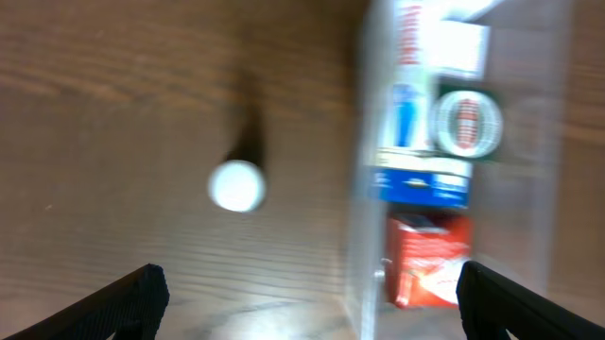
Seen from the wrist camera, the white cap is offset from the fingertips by 4.0 cm left.
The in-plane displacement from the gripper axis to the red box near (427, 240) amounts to 11.0 cm right and 10.5 cm down.
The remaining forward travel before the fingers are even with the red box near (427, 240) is 14.8 cm.
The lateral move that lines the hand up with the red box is 11.0 cm right.
